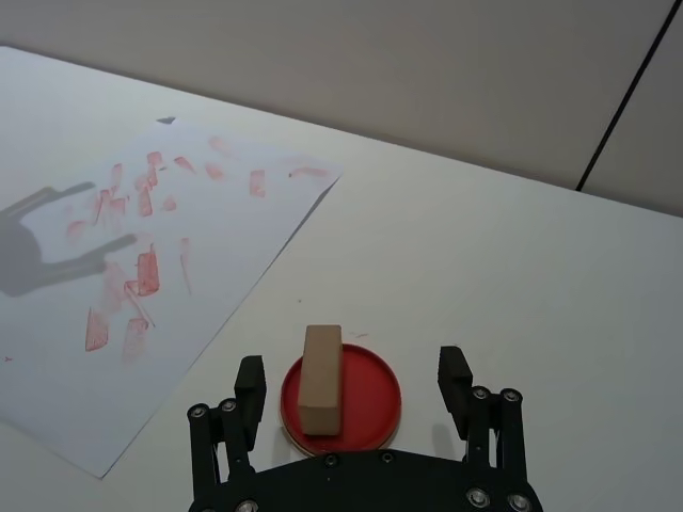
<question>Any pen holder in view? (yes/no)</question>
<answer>No.</answer>
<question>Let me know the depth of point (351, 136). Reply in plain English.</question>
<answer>Point (351, 136) sits about 43.5 cm away.</answer>
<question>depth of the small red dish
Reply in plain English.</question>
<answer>Somewhere near 24.0 cm.</answer>
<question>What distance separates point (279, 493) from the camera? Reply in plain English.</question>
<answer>About 10.2 cm.</answer>
